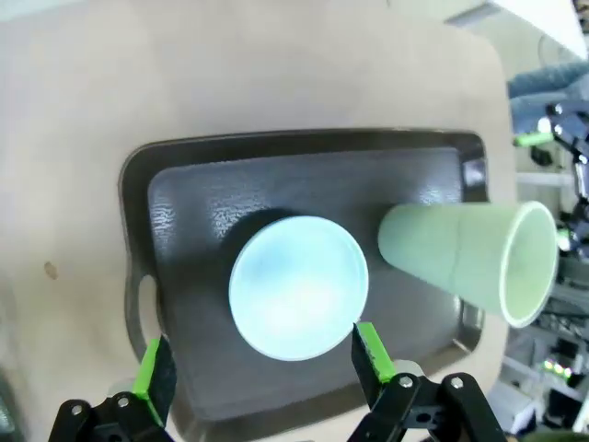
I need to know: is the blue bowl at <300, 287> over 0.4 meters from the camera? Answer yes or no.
no
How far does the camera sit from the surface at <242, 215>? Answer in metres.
0.284 meters
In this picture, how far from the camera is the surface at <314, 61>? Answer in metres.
0.292 meters
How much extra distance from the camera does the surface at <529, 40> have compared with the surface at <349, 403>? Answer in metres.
1.365 meters
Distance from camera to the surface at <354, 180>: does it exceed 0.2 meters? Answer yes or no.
yes
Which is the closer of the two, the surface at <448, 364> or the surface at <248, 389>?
the surface at <248, 389>
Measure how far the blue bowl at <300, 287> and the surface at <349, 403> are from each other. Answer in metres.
0.169 meters
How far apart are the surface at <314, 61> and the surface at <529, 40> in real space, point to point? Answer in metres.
2.551 meters
